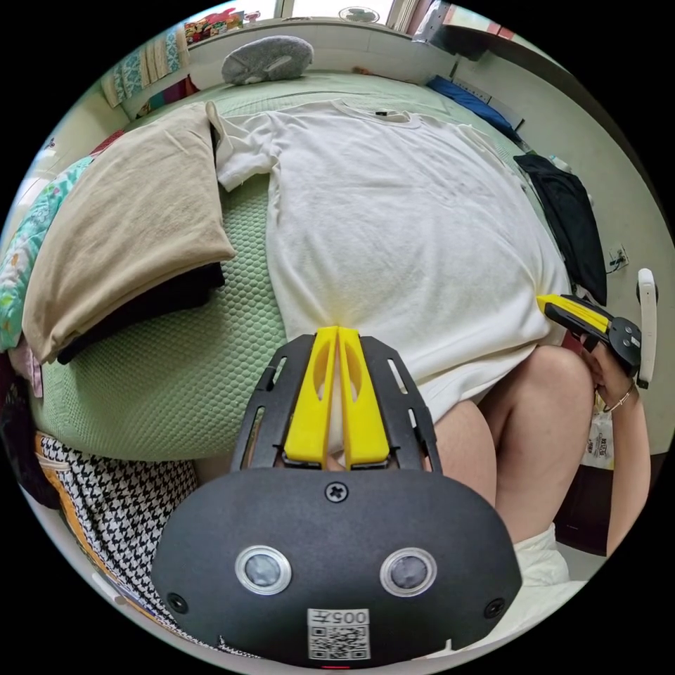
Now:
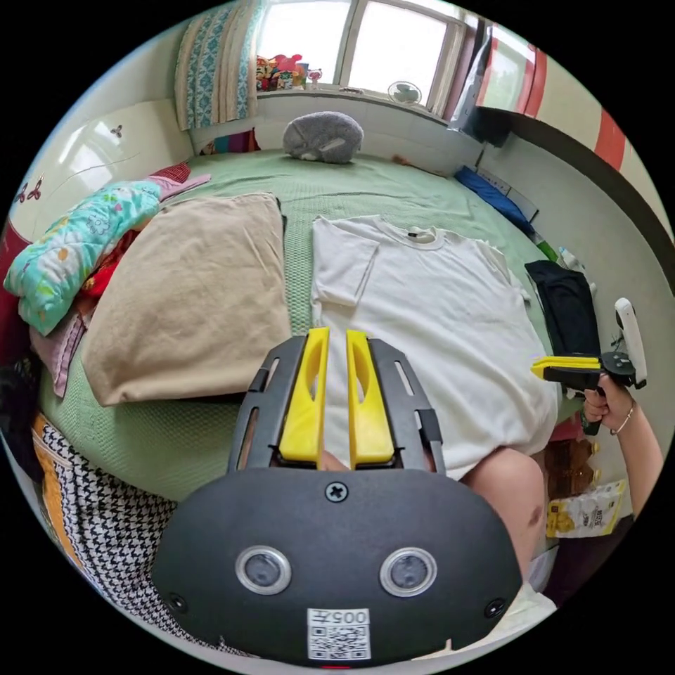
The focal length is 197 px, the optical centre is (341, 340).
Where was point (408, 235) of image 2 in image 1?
[376, 115]
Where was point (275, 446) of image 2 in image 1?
on the gripper
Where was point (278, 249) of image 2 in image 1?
[202, 133]
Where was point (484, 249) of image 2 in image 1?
[469, 131]
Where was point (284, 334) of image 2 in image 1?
[210, 204]
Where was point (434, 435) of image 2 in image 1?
on the gripper
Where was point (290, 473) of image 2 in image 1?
on the gripper
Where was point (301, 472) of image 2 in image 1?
on the gripper
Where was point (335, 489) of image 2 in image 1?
on the gripper
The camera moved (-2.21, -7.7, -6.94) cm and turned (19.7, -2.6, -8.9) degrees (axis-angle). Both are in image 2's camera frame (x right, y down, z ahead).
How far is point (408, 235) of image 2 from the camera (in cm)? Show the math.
In image 1: (376, 115)
Lens distortion: too large to triangulate
Estimated depth ≈ 42.9 cm
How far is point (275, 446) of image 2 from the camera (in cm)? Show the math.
In image 1: it moves with the camera, so can't triangulate
Estimated depth ≈ 6.3 cm
